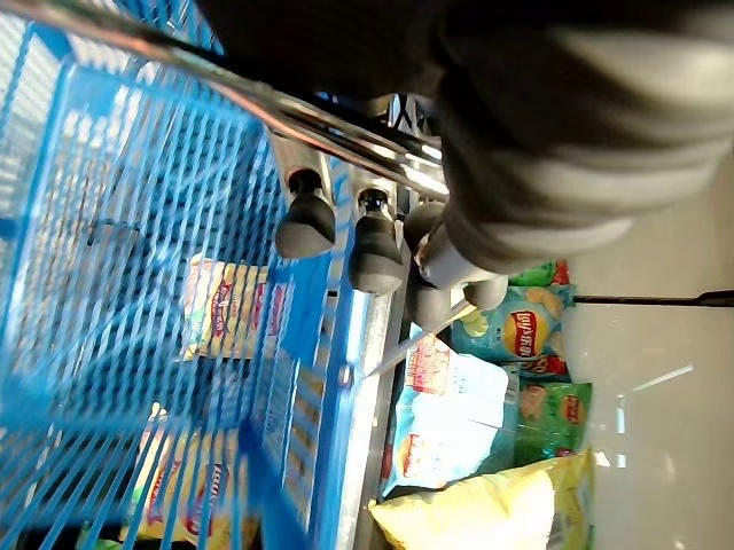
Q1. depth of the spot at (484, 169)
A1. 6.1 centimeters

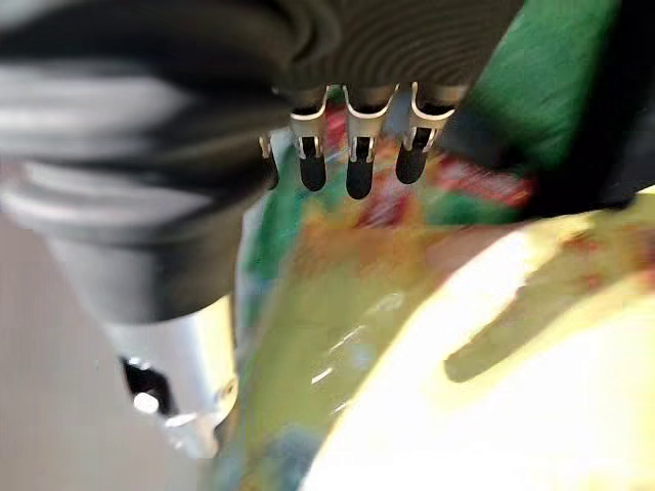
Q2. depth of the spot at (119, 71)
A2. 4.1 centimeters

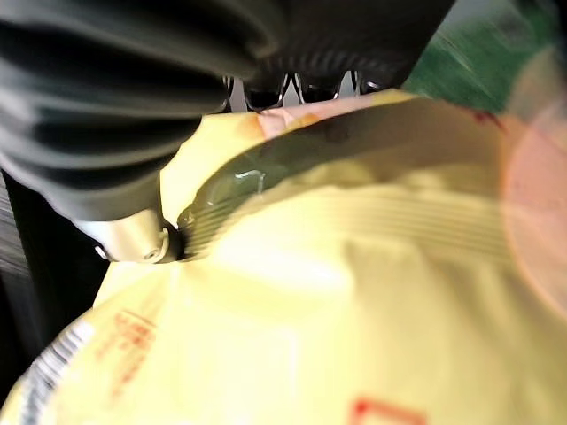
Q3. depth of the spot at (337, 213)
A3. 12.0 centimeters

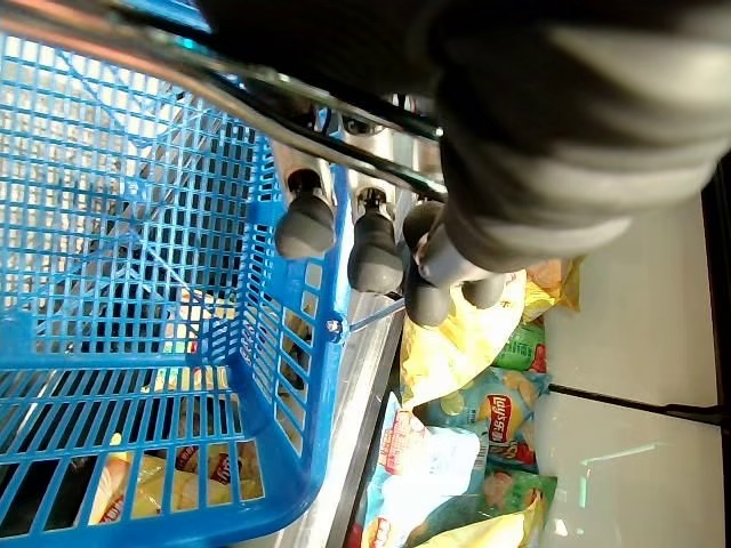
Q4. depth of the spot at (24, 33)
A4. 6.1 centimeters

